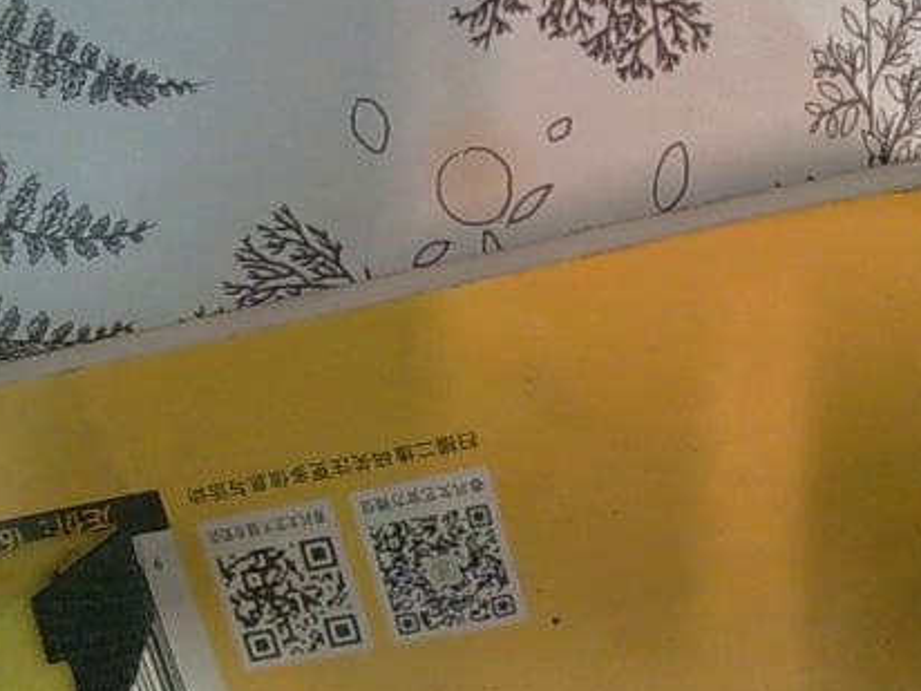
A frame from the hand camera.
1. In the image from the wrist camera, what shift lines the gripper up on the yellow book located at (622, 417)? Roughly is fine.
right 1cm and up 2cm
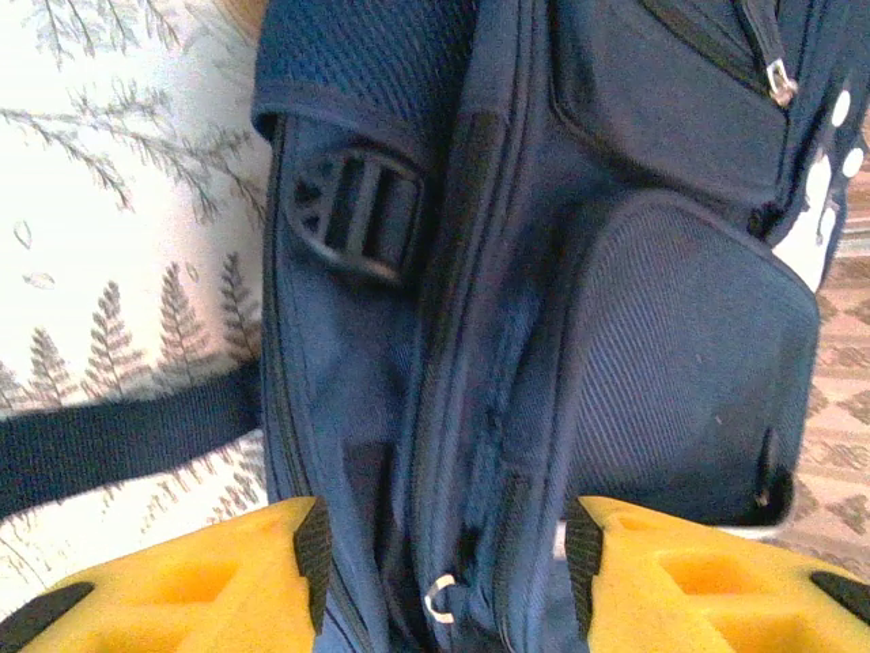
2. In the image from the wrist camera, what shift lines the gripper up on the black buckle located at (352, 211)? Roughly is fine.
left 2cm and up 4cm
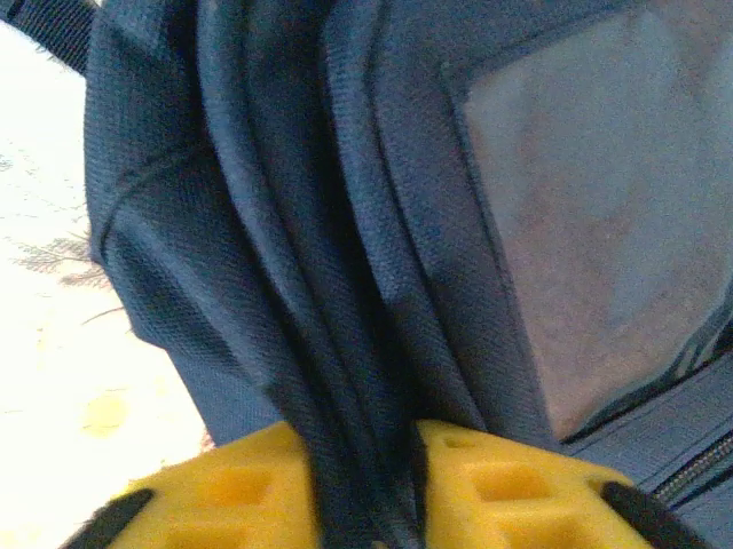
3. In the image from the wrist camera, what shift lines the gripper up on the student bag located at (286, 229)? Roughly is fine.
left 2cm and up 5cm
